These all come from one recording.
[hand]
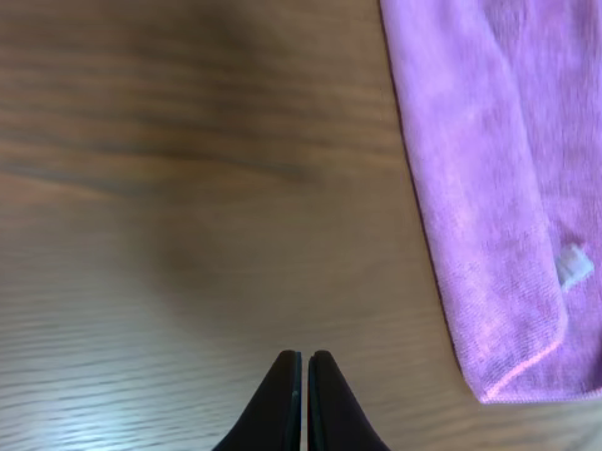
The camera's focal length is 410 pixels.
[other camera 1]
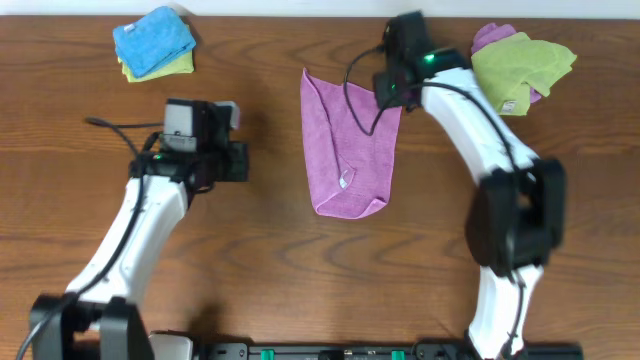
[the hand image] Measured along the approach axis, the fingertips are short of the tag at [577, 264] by 162 millimeters.
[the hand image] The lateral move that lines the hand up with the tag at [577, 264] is 184 millimeters to the right.
